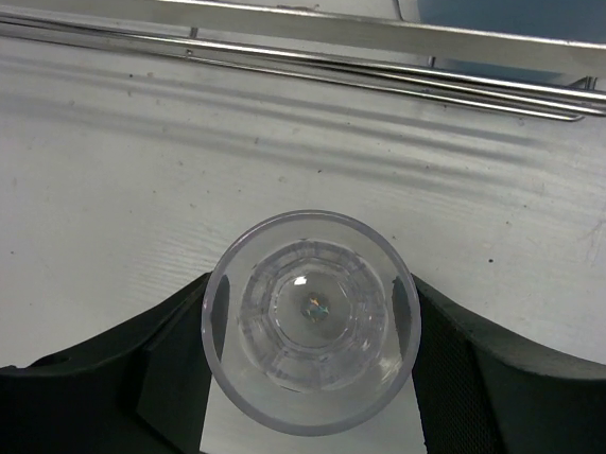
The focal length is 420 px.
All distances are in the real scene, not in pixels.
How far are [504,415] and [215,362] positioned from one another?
0.07m

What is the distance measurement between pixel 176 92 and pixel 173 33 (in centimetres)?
3.3

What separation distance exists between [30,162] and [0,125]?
31 millimetres

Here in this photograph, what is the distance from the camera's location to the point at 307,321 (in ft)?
0.46

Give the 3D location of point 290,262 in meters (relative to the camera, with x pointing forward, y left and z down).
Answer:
(0.143, 0.004, 0.012)

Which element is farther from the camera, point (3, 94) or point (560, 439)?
point (3, 94)

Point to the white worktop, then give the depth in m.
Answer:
(126, 179), 0.228 m

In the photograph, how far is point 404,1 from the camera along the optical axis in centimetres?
19.7

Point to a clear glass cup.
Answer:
(310, 321)

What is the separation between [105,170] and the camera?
0.23 metres

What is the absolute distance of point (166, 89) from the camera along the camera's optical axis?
0.22m

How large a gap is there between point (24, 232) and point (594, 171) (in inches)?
11.69

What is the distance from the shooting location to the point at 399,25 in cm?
9.5

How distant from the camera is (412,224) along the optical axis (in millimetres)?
196

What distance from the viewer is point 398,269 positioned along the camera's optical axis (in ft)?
0.44

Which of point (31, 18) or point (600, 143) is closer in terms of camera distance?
point (600, 143)

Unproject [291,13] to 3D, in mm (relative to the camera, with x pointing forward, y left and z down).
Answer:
(99, 3, -51)

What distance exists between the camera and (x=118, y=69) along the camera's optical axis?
0.23m
